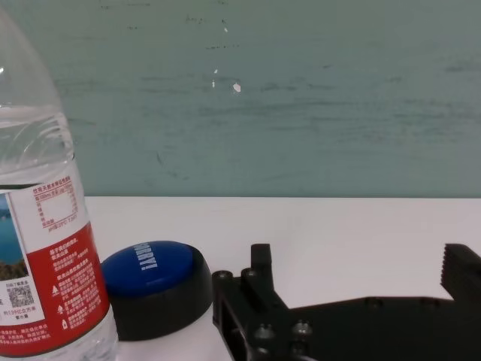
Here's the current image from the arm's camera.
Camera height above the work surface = 0.184m
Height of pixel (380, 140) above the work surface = 0.061m
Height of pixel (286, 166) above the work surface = 0.035m
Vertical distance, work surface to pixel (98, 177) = 0.023m
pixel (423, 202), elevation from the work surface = 0.000m
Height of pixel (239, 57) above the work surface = 0.153m
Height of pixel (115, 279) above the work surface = 0.038m
